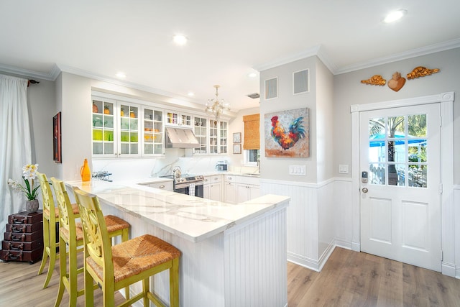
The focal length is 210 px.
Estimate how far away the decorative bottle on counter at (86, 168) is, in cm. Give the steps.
Edge pixels: (84, 158), (87, 181)
Real size ≈ 32.2 cm
Apparent size = √((87 - 84)² + (181 - 158)²) = 23 px
Distance from the camera = focal length · real size / apparent size = 210 · 32.2 / 23 = 294.0 cm
